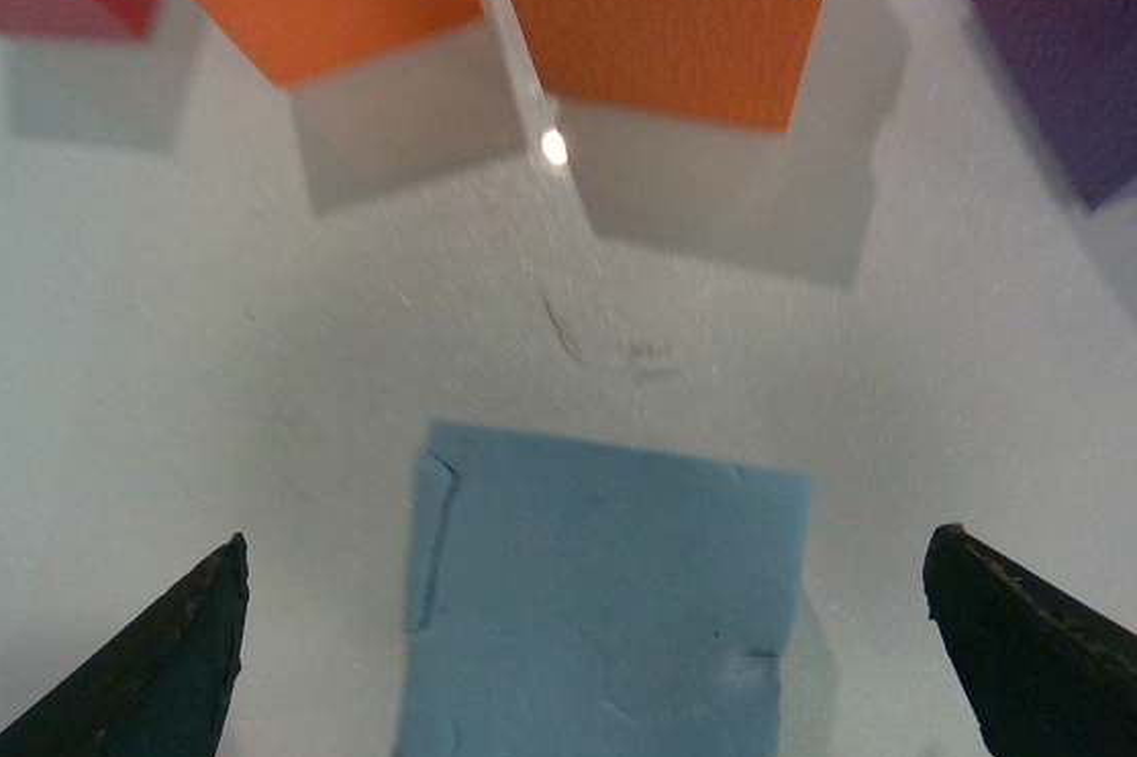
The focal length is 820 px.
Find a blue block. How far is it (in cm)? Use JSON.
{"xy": [603, 590], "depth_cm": 11.6}
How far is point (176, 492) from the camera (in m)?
0.213
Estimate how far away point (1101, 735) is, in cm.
7.4
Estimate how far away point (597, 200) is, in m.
0.197
